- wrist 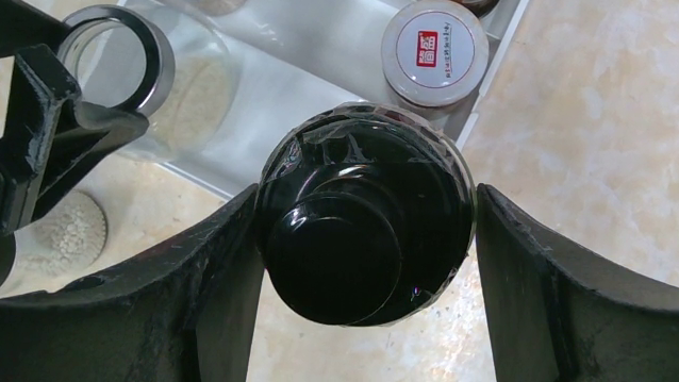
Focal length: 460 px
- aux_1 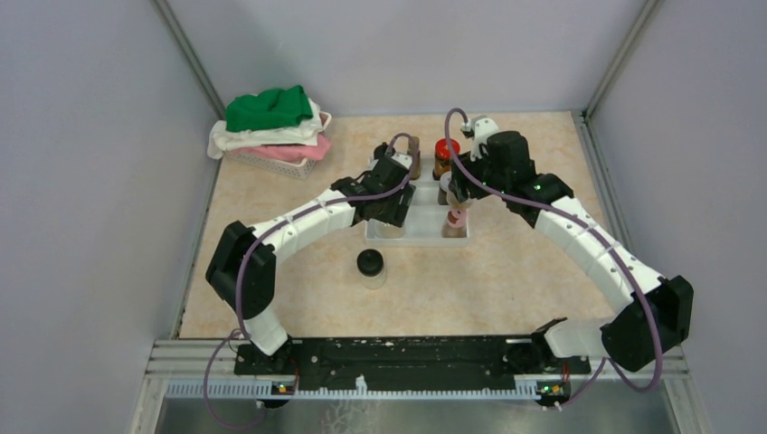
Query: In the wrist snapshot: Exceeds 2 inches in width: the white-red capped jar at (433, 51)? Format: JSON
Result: {"result": true}
